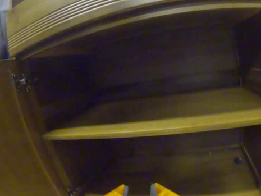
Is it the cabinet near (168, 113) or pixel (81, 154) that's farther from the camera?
pixel (81, 154)
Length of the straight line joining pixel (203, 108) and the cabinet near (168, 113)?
7.9cm
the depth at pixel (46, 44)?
33.3cm
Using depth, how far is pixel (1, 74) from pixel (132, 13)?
30.4cm
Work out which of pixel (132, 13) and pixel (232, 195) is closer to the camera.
pixel (132, 13)
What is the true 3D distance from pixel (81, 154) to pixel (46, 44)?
38.9cm
